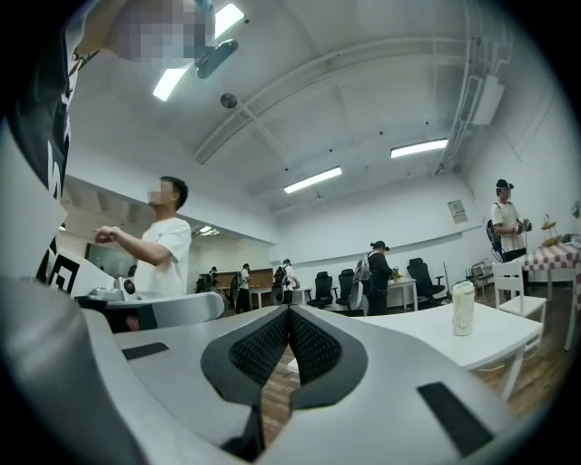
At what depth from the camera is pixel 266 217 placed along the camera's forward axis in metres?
3.84

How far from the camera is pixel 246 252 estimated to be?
4860 mm

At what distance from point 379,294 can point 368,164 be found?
8.634ft

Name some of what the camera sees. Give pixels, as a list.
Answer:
- table [436, 344]
- bottle [463, 308]

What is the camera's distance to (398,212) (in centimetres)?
271.0

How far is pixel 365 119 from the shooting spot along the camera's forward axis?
67.40 inches

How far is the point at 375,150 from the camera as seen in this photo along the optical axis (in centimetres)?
225.6

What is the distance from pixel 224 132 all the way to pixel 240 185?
141.6 centimetres

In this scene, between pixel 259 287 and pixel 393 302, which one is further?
pixel 259 287

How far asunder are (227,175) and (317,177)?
200.9 centimetres

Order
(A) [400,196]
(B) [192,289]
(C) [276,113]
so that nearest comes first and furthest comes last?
(C) [276,113] → (A) [400,196] → (B) [192,289]

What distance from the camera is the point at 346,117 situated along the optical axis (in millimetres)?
1738

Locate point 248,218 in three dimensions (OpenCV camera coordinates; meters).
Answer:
(-1.035, -0.422, 3.241)

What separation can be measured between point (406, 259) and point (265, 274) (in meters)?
3.89

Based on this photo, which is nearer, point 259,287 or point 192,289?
point 259,287

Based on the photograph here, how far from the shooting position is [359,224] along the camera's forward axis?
3.16m

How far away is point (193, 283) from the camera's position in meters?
5.66

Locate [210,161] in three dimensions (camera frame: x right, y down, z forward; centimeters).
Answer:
(-158.1, -146.5, 226.8)
